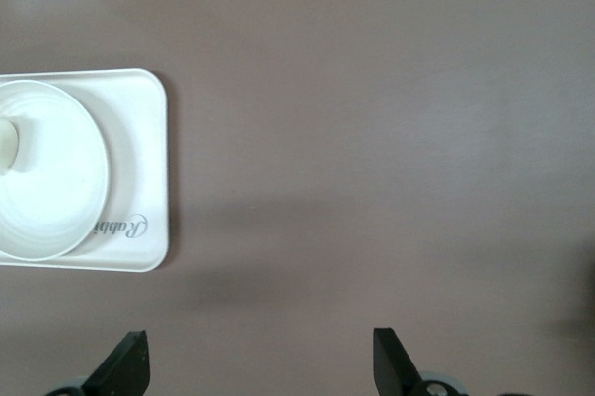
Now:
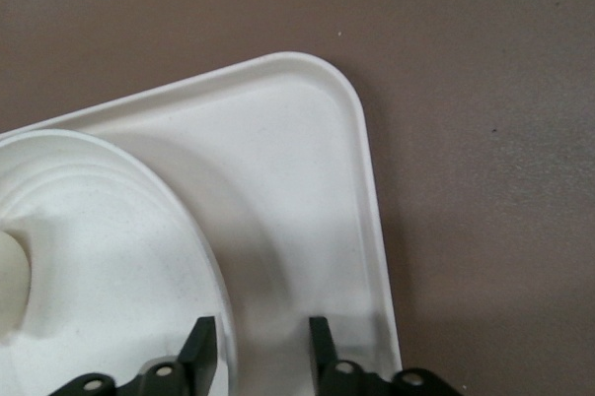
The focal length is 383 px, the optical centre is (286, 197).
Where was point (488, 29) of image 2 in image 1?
[213, 74]
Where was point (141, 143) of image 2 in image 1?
[78, 91]
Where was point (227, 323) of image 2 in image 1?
[108, 169]
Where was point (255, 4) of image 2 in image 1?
[134, 41]
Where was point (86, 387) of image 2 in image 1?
on the gripper
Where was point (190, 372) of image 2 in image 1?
on the gripper
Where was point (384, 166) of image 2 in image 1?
[173, 117]
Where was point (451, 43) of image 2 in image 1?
[201, 76]
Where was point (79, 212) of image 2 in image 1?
[46, 117]
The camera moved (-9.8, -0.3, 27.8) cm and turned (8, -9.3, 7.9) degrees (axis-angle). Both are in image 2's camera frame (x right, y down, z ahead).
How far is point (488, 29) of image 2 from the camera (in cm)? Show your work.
Match in image 1: (213, 74)
Lens distortion: small
With the camera's turn undone = (213, 74) rotated by (-8, 9.3, -7.9) degrees = (266, 139)
Shift in x = 266 − 488 = -222 px
Pixels from centre = 266 − 286 = -20 px
Depth = (focal length × move right − pixels from centre × move ahead) ÷ shift = (383 × (-9.8) − (-20) × 27.8) ÷ (-222) = (-3753.4 − (-556)) ÷ (-222) = -3197.4 ÷ (-222) = 14.4 cm
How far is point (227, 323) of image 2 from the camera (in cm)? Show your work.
Match in image 1: (108, 169)
Lens distortion: small
With the camera's turn undone = (108, 169) rotated by (-8, 9.3, -7.9) degrees = (180, 242)
Shift in y = 242 − 323 = -81 px
Pixels from centre = 242 − 197 = 45 px
Depth = (focal length × move down − pixels from centre × move ahead) ÷ shift = (383 × (-0.3) − 45 × 27.8) ÷ (-81) = (-114.9 − 1251) ÷ (-81) = -1365.9 ÷ (-81) = 16.9 cm
